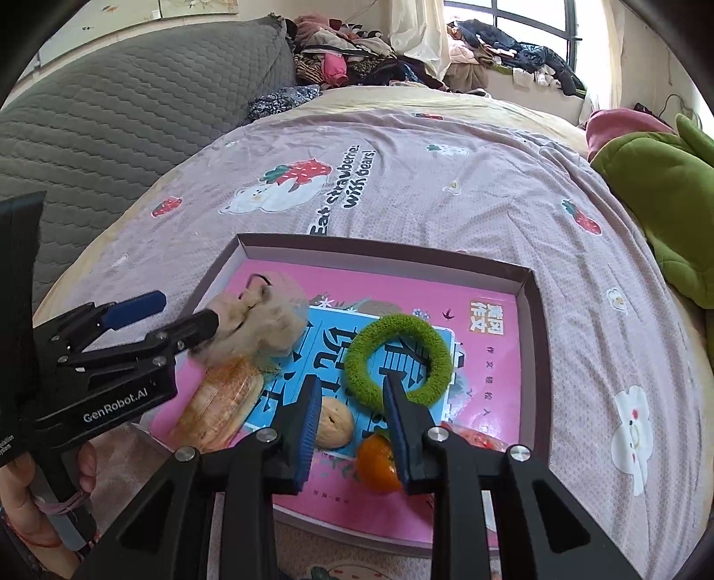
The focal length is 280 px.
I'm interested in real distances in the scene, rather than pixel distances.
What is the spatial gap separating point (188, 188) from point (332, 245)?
0.40 metres

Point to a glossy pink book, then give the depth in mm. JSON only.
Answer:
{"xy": [491, 370], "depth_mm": 187}

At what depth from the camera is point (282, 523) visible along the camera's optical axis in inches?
5.33

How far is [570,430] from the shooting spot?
0.483 ft

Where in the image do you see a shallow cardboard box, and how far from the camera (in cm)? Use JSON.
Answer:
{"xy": [533, 312], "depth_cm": 19.3}

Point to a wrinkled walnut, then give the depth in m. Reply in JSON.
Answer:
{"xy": [332, 423], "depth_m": 0.155}

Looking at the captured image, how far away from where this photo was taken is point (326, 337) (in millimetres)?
220

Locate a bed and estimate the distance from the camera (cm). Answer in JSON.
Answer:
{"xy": [446, 188], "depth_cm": 33.4}

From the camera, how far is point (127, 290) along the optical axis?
0.932 ft

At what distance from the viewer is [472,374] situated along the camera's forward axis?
0.618 ft

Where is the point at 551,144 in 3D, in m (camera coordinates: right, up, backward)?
(0.471, 0.401, -0.434)

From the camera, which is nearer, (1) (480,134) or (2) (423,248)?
(2) (423,248)

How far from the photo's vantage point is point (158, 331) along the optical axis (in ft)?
0.39

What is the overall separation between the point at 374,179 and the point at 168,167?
0.70m

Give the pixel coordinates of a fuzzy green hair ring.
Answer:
(396, 357)

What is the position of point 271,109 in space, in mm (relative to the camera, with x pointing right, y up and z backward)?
(-331, 807, -836)

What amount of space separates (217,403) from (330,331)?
0.11 metres

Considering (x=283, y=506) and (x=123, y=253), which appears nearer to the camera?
(x=283, y=506)

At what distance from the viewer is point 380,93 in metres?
0.92

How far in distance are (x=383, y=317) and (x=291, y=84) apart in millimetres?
1543

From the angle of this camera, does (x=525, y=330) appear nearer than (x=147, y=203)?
Yes

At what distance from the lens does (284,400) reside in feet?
0.63
